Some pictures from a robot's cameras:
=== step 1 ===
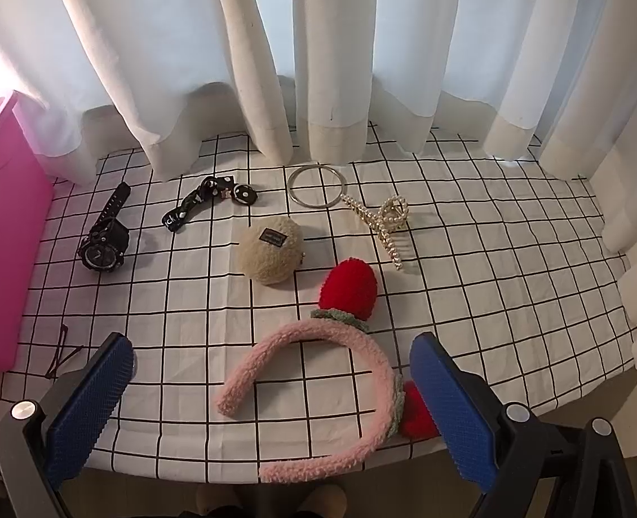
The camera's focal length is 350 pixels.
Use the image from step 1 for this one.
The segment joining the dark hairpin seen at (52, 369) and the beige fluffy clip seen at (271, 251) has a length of 28.9 cm.
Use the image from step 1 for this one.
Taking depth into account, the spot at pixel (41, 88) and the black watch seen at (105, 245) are 22.7 cm apart.
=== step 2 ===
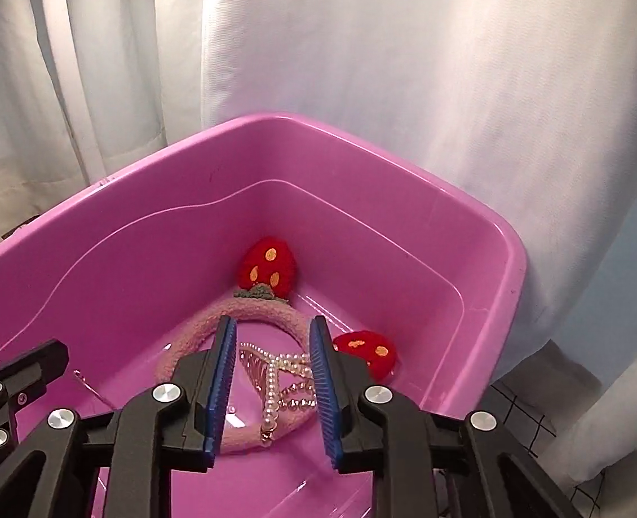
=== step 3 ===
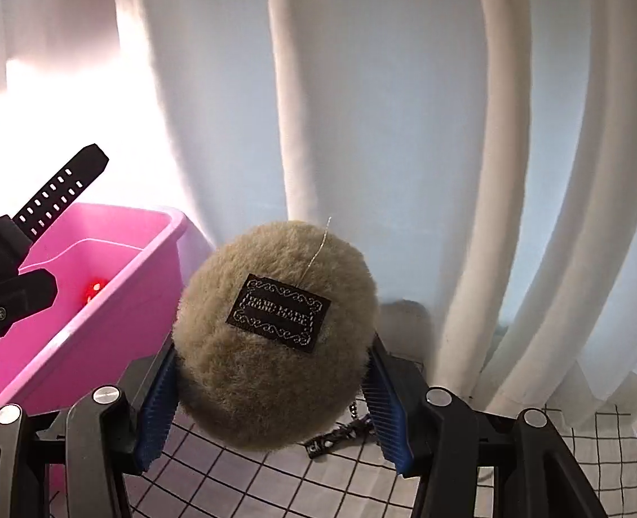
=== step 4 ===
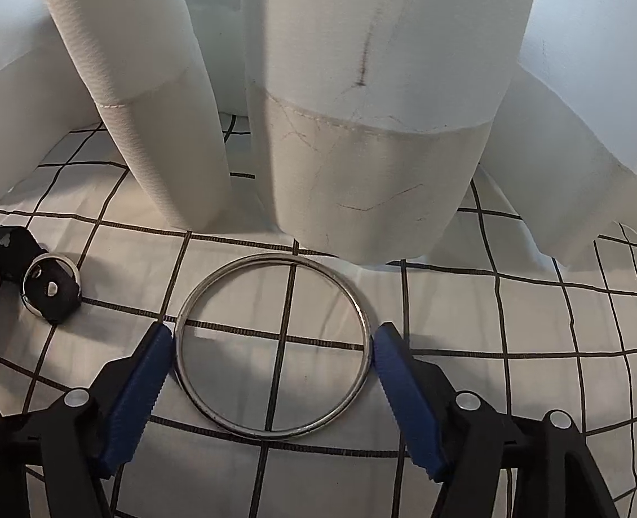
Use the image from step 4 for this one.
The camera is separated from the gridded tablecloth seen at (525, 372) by 12.4 cm.
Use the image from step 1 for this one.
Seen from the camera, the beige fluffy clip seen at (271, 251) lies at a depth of 34.0 cm.
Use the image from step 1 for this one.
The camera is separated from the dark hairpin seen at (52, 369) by 29.5 cm.
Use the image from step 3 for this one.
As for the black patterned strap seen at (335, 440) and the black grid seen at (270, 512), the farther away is the black patterned strap.
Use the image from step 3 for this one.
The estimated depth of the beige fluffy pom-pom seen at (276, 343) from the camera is 9.4 cm.
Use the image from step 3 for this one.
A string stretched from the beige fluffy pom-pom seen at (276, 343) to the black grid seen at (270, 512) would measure 29.4 cm.
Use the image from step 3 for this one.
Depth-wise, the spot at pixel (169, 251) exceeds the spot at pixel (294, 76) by 14.5 cm.
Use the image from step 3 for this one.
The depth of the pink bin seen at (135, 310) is 31.9 cm.
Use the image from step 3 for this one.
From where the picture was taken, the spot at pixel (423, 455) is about 6.7 cm away.
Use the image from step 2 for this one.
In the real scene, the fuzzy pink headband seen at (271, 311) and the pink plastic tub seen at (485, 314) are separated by 21.8 cm, point to point.
